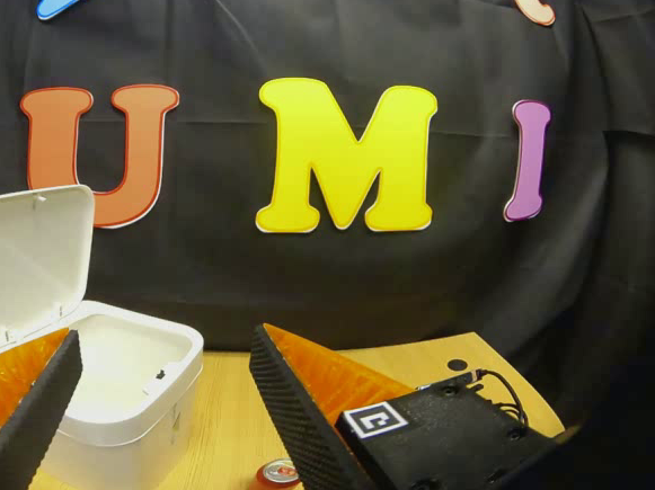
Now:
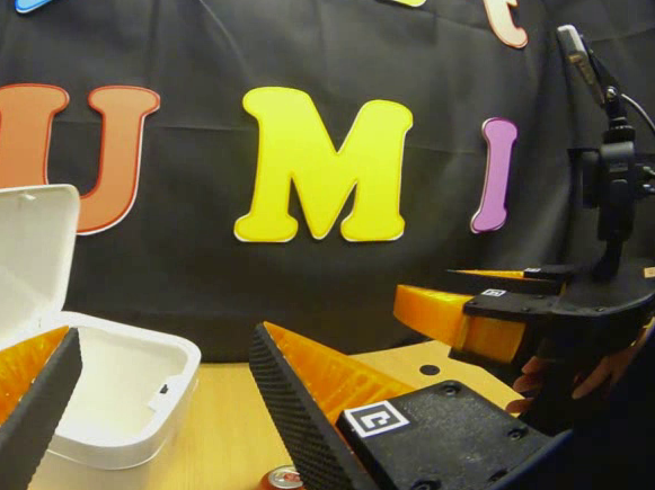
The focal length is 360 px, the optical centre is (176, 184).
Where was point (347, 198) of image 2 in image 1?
[370, 188]
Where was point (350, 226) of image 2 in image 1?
[374, 216]
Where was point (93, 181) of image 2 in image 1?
[119, 178]
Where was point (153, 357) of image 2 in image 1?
[165, 344]
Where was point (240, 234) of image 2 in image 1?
[262, 226]
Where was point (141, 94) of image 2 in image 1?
[161, 91]
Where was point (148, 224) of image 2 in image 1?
[174, 217]
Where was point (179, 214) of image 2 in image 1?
[203, 206]
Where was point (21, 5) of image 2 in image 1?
[42, 12]
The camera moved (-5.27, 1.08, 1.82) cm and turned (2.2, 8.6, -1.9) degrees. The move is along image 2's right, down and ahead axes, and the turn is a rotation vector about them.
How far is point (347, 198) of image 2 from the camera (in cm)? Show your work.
Match in image 1: (370, 188)
Lens distortion: too large to triangulate
Depth: about 58.1 cm
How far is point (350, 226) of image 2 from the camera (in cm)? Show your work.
Match in image 1: (374, 216)
Lens distortion: too large to triangulate
Depth: about 58.2 cm
